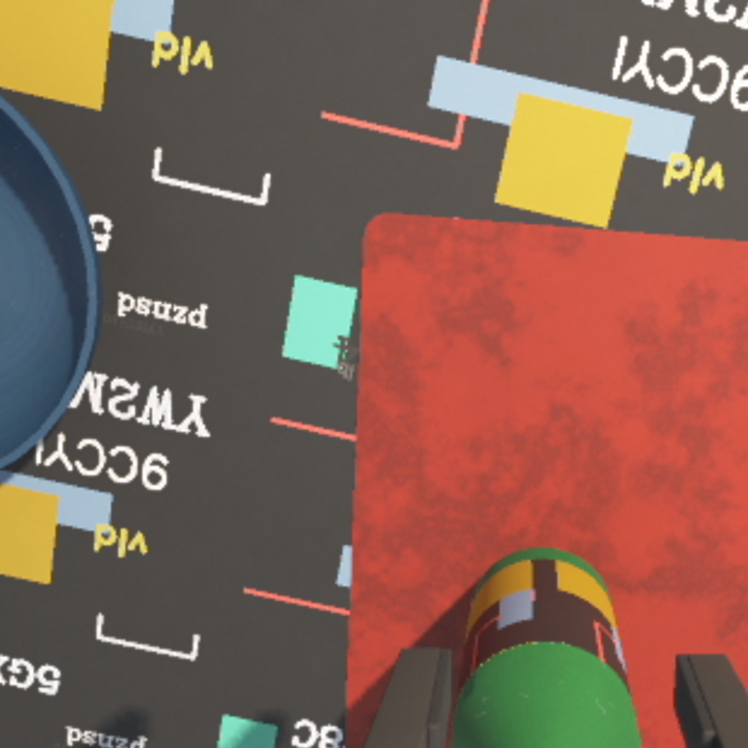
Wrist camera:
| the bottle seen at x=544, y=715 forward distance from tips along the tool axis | 11.0 centimeters. |
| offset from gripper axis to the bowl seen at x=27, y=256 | 20.6 centimeters left / 6.2 centimeters up. |
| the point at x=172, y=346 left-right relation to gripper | Left. |
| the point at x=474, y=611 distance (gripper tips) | 22.1 centimeters. |
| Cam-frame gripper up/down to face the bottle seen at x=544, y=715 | Down. |
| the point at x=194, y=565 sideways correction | 15.1 centimeters left. |
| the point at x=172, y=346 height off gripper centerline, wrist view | 2.6 centimeters up. |
